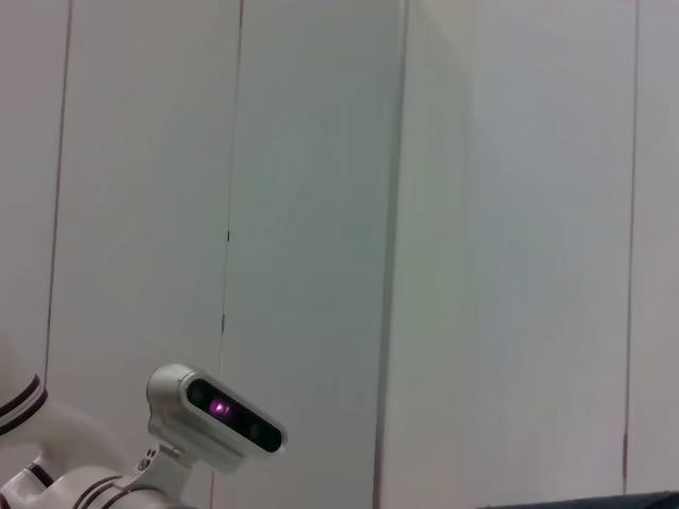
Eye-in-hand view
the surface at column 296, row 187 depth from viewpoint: 1.49 metres
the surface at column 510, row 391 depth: 0.94 metres
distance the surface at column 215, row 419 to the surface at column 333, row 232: 1.11 metres
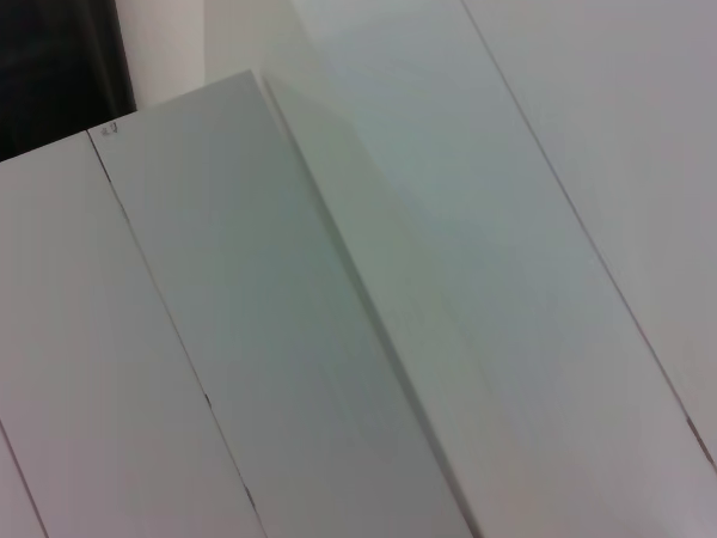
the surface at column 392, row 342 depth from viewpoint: 1.48 metres
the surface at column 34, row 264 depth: 1.46 metres
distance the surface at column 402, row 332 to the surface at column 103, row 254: 0.63 metres
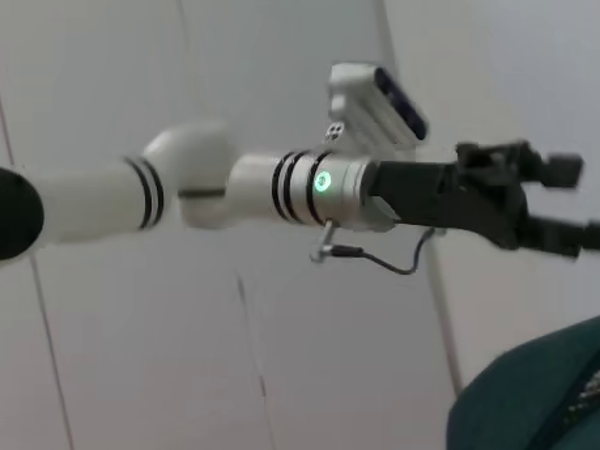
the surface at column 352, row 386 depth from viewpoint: 1.57 metres
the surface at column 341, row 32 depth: 1.55 metres
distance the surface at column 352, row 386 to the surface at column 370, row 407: 0.06 metres
